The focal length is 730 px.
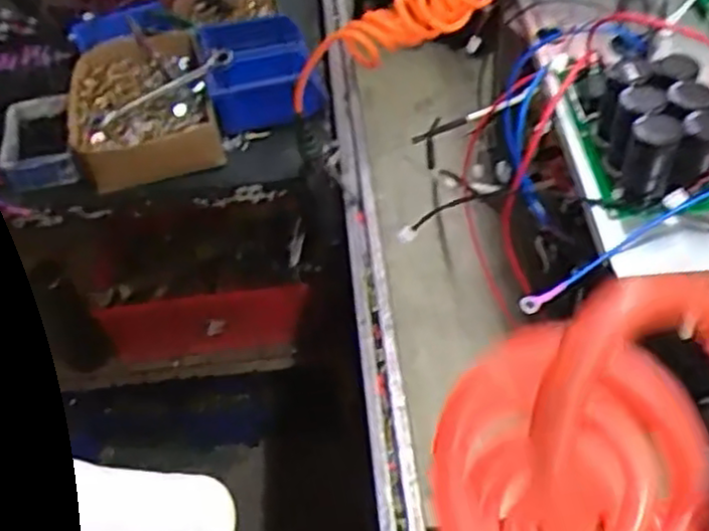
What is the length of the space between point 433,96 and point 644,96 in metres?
0.57

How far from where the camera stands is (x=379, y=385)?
766mm

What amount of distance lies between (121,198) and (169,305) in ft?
0.95

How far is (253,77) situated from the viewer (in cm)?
95.8

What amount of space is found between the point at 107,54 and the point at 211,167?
0.25 m

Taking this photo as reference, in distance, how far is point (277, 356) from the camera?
1225 millimetres

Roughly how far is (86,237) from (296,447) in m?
0.58

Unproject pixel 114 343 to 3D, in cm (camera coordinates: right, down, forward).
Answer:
(-39.0, 12.7, 118.4)

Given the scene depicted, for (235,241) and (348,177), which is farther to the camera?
(235,241)

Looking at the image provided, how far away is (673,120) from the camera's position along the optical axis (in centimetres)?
52.2

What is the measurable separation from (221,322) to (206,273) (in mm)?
138

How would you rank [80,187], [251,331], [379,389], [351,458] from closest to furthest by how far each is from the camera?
[379,389]
[80,187]
[251,331]
[351,458]

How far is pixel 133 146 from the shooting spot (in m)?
0.92

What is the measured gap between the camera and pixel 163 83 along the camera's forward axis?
3.342 feet

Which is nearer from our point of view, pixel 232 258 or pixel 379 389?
pixel 379 389

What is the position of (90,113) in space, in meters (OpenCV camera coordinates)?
(-0.349, -0.201, 0.960)

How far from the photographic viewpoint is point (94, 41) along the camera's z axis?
1078 millimetres

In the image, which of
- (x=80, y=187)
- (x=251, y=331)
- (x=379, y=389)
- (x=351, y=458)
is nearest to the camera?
(x=379, y=389)

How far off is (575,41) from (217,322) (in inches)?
30.28

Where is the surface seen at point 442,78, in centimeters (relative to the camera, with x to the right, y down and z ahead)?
(13.0, -27.5, 107.0)

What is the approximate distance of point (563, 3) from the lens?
2.355 ft

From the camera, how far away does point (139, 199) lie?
3.080ft

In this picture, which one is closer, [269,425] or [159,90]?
[159,90]
